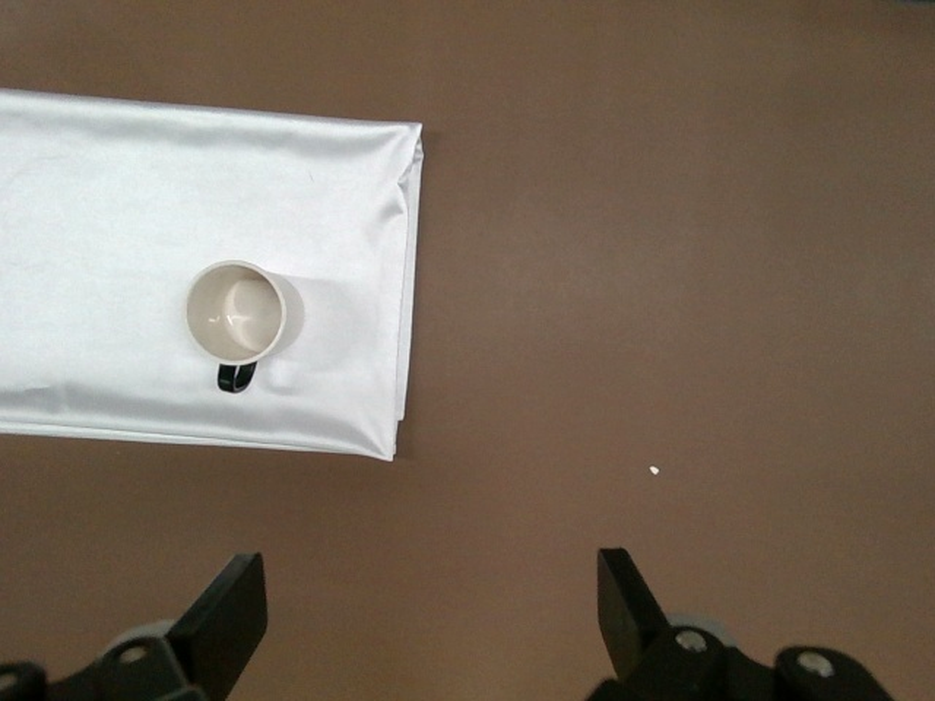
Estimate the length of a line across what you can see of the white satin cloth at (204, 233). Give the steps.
Real size ≈ 34.5 cm
Edge pixels: (189, 442), (213, 110)
Size in pixels = √((213 − 189)² + (442 − 110)²) = 333 px
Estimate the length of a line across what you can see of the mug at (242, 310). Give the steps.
Real size ≈ 10.1 cm
Edge pixels: (203, 350), (278, 275)
Size in pixels = √((278 − 203)² + (350 − 275)²) = 106 px
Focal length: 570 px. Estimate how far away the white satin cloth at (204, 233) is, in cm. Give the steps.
Distance = focal length × real size / size in pixels = 570 × 34.5 / 333 = 59.1 cm
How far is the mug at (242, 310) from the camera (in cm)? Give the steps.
Distance = focal length × real size / size in pixels = 570 × 10.1 / 106 = 54.3 cm
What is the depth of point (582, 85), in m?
0.59
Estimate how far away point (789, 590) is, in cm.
62.5
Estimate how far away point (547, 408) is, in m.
0.61
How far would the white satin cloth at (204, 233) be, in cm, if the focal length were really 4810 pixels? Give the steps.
Distance = focal length × real size / size in pixels = 4810 × 34.5 / 333 = 498.3 cm
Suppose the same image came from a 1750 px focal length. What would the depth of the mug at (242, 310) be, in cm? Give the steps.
Distance = focal length × real size / size in pixels = 1750 × 10.1 / 106 = 166.7 cm
